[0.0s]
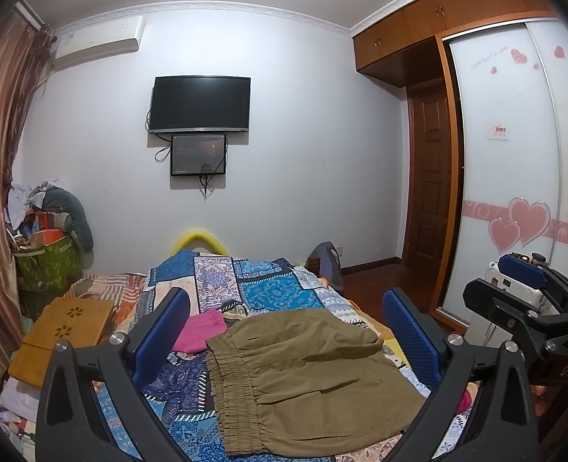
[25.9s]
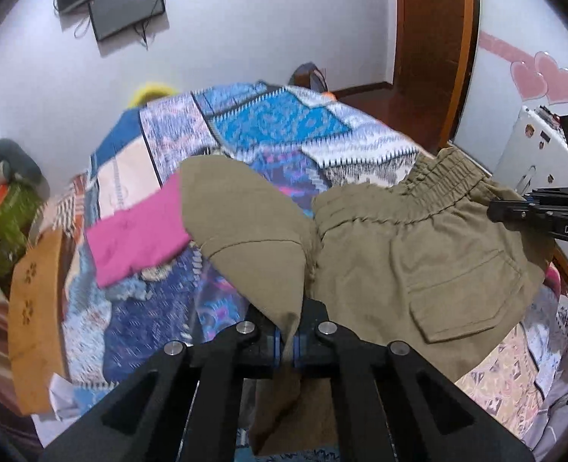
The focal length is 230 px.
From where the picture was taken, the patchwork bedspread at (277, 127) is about 0.44m away.
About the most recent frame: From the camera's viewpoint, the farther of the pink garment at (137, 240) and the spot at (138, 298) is the pink garment at (137, 240).
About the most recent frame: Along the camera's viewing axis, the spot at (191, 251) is 0.30m out.
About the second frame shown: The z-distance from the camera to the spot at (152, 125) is 0.48m.
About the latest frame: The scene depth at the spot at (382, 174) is 0.33m.
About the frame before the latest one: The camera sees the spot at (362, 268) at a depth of 2.27m.
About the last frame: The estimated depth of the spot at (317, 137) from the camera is 0.41m.
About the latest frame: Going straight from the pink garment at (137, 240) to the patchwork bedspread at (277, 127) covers 0.35m.
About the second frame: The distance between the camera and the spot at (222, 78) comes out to 1.17m.
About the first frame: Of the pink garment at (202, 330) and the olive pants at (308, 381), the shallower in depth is the olive pants.
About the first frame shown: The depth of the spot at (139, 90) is 1.22m.
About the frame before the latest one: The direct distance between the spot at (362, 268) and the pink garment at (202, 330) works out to 1.96m.
